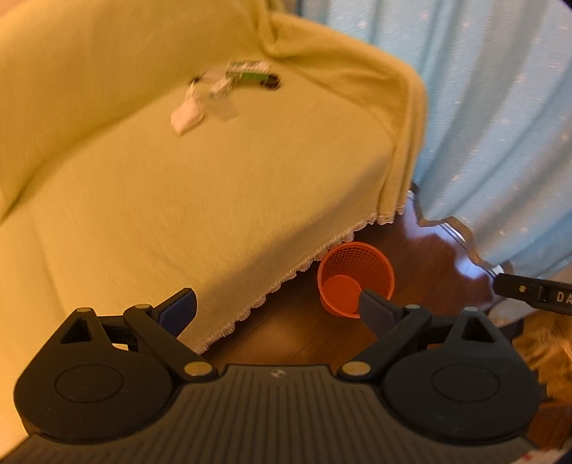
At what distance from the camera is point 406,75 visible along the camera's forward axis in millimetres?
529

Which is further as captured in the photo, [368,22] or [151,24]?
[368,22]

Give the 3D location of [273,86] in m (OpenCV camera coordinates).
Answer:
(-0.032, -0.391, 0.669)

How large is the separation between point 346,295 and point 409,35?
0.797 metres

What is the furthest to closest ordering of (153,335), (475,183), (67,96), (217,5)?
(475,183) → (217,5) → (67,96) → (153,335)

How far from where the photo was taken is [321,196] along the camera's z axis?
0.547 metres

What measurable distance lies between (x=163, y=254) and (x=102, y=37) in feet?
1.768

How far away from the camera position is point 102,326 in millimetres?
81

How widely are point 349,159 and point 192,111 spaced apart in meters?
0.376

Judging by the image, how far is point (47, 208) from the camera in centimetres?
46.5

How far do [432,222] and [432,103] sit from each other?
0.414 meters

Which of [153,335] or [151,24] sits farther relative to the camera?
[151,24]

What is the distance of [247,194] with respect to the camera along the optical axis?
517 mm

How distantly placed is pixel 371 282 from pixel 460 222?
43.6 cm

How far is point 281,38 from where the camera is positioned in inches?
27.96

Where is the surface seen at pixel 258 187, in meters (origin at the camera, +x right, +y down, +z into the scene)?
(-0.052, -0.086, 0.527)

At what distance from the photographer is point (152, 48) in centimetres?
52.4

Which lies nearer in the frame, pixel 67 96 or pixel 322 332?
pixel 67 96

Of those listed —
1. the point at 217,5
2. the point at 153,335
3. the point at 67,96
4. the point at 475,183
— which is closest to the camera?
the point at 153,335

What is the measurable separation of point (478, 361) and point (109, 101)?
78.6 centimetres

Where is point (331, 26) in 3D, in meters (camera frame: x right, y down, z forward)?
(0.147, -0.643, 0.678)

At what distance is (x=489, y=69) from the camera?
0.461m

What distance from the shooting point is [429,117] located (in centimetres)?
72.3
